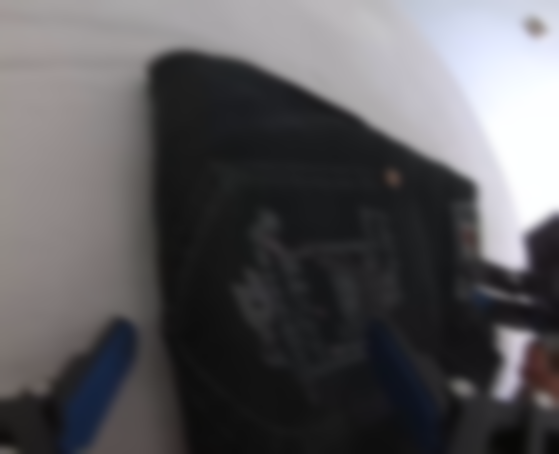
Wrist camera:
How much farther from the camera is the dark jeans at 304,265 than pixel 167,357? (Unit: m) 0.021
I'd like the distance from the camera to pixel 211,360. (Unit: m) 0.111
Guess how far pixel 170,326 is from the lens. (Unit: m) 0.111
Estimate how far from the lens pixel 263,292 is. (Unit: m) 0.129
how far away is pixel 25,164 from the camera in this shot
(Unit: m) 0.118
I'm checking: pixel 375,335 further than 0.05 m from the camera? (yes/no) Yes.
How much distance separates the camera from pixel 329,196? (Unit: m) 0.167
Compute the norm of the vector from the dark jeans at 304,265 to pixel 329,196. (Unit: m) 0.041
